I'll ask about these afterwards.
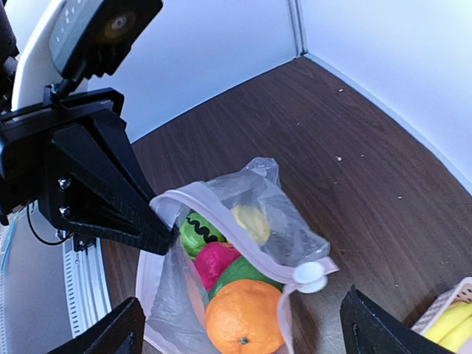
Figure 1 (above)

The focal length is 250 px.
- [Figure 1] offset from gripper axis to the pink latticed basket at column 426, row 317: Right: 0.254m, then down: 0.186m.
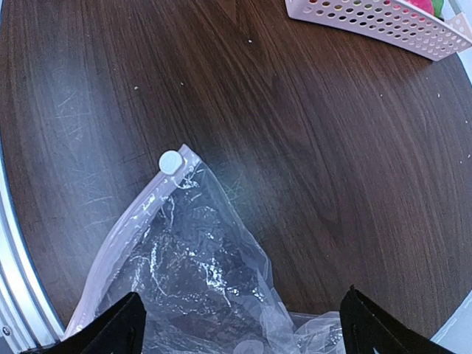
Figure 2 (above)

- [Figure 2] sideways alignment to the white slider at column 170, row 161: Left: 0.046m.
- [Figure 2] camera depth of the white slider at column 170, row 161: 0.155m.
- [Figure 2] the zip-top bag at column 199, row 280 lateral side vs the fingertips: Left.
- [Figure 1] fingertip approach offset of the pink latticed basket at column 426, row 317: 0.078m.
